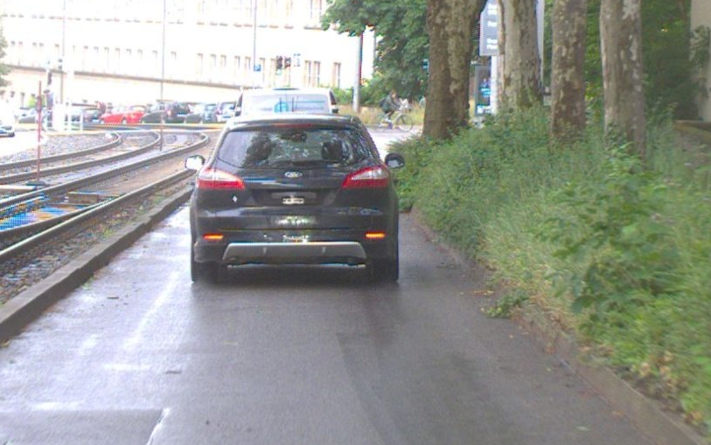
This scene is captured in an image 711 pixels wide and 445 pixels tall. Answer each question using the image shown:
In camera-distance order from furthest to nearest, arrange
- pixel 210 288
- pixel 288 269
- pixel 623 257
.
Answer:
pixel 288 269 → pixel 210 288 → pixel 623 257

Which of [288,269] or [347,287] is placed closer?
[347,287]

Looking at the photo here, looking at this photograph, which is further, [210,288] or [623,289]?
[210,288]

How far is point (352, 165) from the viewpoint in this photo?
24.9 metres

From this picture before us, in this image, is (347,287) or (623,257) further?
(347,287)

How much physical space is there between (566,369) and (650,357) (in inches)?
41.9

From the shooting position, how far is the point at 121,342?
1860 cm

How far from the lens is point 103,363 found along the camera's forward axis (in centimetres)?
1703

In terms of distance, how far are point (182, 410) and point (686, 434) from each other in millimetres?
2510

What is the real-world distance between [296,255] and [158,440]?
12197 millimetres

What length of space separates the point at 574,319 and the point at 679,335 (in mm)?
4004

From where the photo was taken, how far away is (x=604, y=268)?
17.5m

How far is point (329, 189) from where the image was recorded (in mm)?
24836

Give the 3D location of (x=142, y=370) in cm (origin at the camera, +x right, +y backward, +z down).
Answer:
(-118, -1664, 81)

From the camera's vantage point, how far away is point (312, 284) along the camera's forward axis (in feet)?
81.8

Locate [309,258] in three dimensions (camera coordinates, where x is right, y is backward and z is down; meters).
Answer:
(-0.40, -25.63, 0.31)

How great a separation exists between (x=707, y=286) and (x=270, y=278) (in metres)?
9.97

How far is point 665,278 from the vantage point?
17025 millimetres

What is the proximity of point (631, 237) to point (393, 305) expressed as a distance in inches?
184

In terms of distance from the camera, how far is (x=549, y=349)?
18.1m

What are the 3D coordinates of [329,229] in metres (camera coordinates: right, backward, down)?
(-0.22, -24.77, 0.06)

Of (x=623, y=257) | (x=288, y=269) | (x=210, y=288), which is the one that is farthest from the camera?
(x=288, y=269)

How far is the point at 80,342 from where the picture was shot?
18530 millimetres
